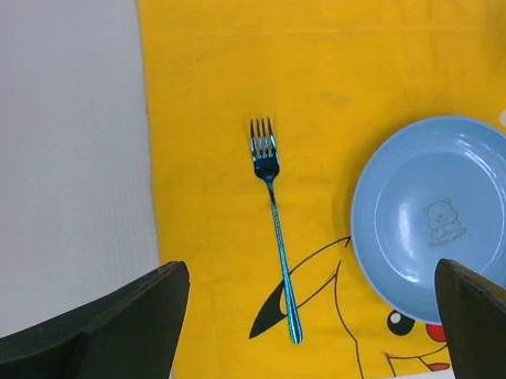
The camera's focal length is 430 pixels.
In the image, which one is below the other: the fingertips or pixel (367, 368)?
Pixel (367, 368) appears below the fingertips in the image.
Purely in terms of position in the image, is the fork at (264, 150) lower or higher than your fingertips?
In the image, the fork at (264, 150) appears higher than the fingertips.
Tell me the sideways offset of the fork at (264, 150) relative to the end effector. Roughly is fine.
About 4cm left, I think.
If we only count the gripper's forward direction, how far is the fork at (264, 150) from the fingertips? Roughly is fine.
22cm ahead.
